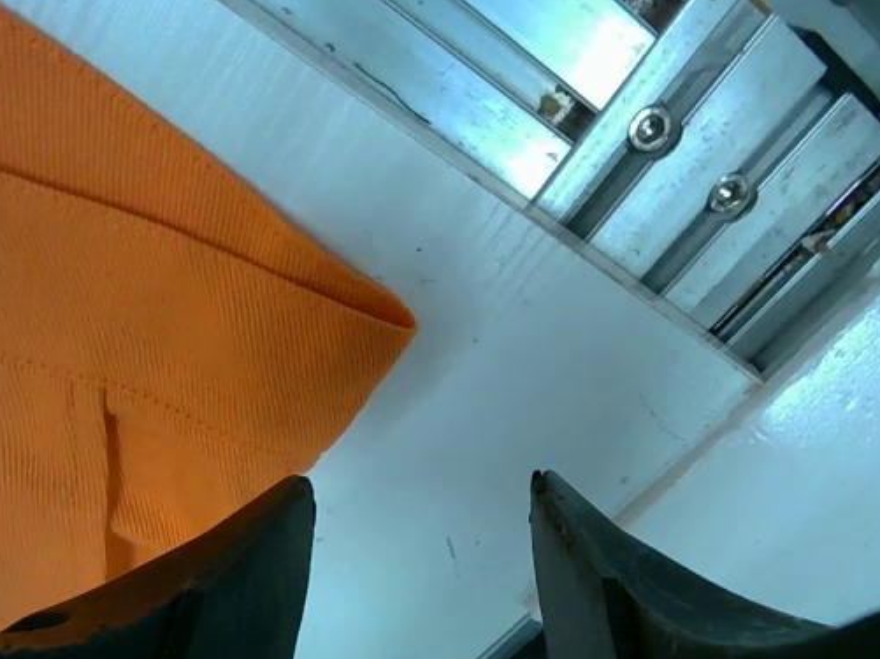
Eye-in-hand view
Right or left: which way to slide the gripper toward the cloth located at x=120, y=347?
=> left
